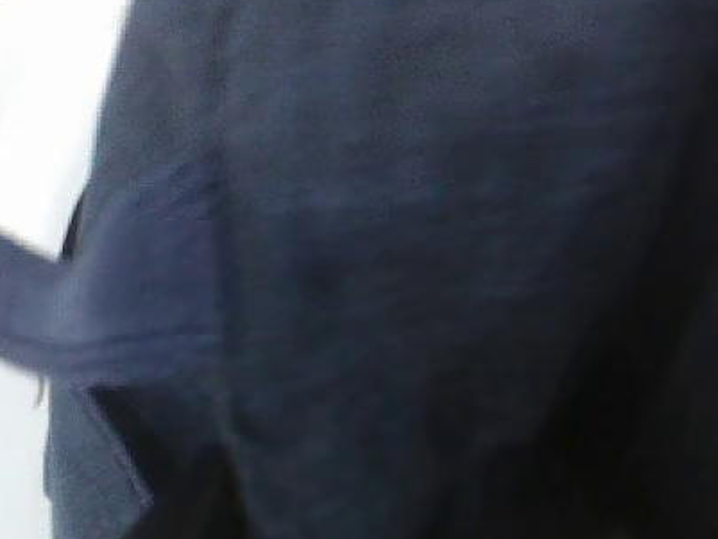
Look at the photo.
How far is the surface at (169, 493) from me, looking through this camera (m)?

~0.102 meters

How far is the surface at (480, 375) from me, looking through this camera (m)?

~0.105 meters

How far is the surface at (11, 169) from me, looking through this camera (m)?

~0.365 meters

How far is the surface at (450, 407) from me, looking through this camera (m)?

~0.104 meters

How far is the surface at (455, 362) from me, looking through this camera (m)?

~0.104 meters

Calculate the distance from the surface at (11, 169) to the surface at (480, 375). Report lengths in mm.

~309 millimeters

